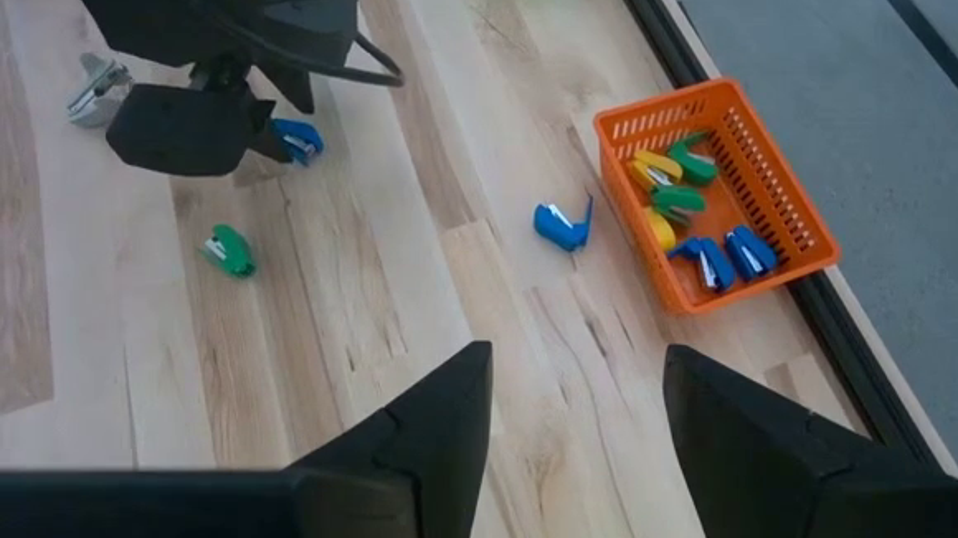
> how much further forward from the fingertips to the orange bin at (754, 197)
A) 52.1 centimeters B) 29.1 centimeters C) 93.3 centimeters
B)
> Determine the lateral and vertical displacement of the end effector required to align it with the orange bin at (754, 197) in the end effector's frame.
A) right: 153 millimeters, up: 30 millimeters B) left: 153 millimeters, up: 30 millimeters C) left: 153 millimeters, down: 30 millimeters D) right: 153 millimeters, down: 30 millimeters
D)
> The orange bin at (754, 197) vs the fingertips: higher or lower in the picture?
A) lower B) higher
B)
